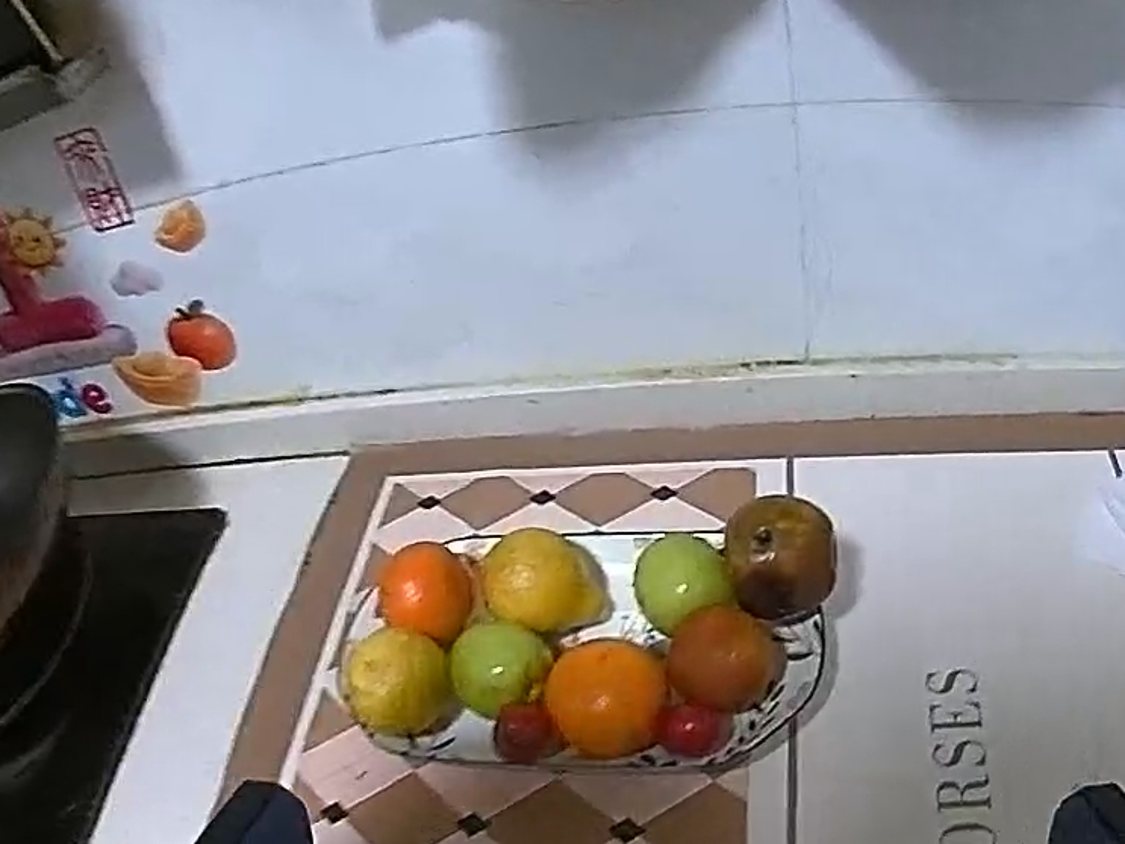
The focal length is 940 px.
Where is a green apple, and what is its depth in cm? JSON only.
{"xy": [494, 664], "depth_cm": 47.7}
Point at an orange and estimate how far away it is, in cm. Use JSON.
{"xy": [603, 699], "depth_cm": 45.6}
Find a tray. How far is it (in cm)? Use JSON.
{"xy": [610, 547], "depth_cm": 56.9}
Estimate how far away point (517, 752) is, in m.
0.461
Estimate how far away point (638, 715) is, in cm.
45.7
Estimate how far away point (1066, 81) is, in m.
0.465
